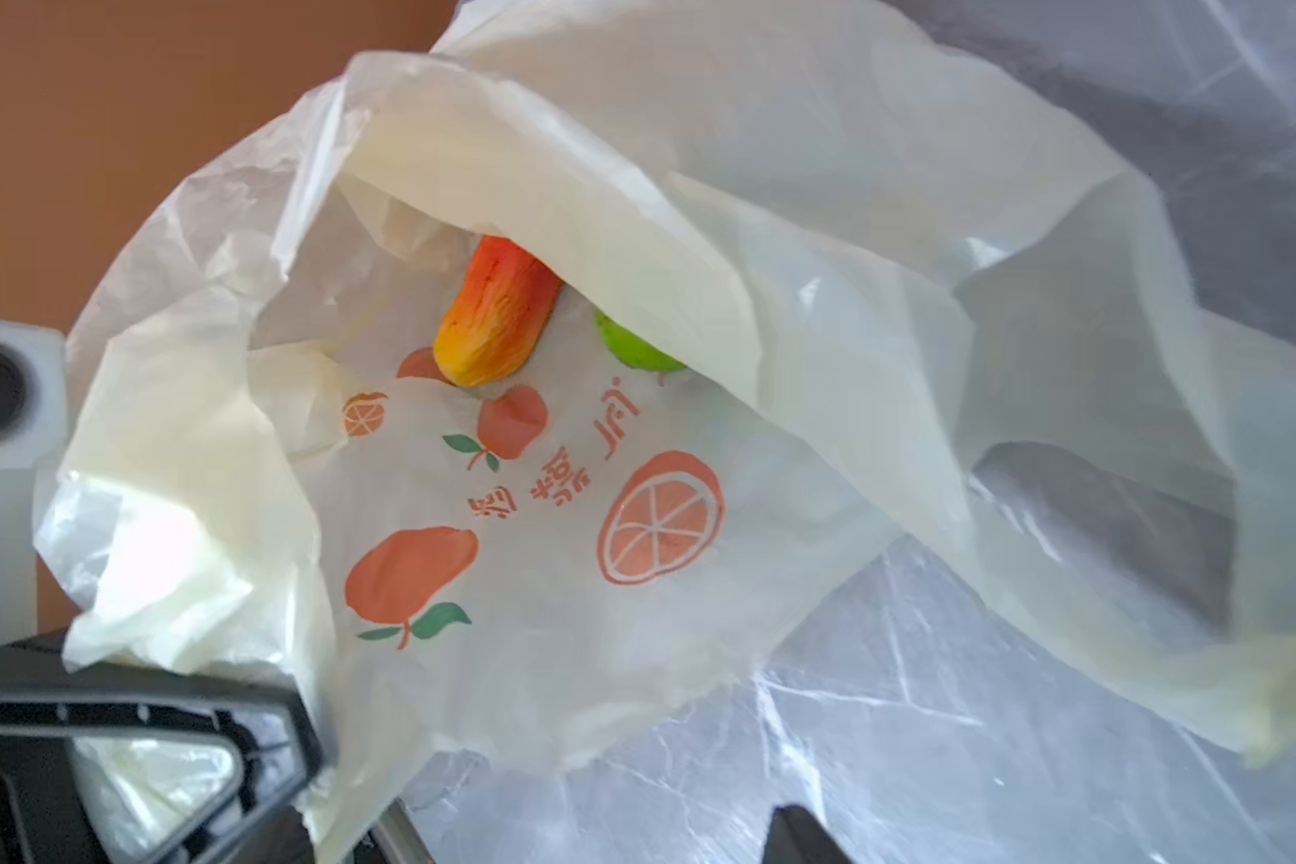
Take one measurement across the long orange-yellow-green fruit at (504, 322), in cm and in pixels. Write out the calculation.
Physical size: about 4.8 cm
Edges: (456, 300), (539, 338)
Size in the image = sqrt((539 - 456)^2 + (338 - 300)^2) = 91 px
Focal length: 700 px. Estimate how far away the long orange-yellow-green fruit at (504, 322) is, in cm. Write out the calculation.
Distance from the camera = focal length * physical size / size in the image = 700 * 4.8 / 91 = 36.9 cm
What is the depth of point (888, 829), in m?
0.223
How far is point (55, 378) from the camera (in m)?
0.167
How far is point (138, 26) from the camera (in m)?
0.473
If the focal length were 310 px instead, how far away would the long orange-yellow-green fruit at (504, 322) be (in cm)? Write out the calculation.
Distance from the camera = focal length * physical size / size in the image = 310 * 4.8 / 91 = 16.4 cm
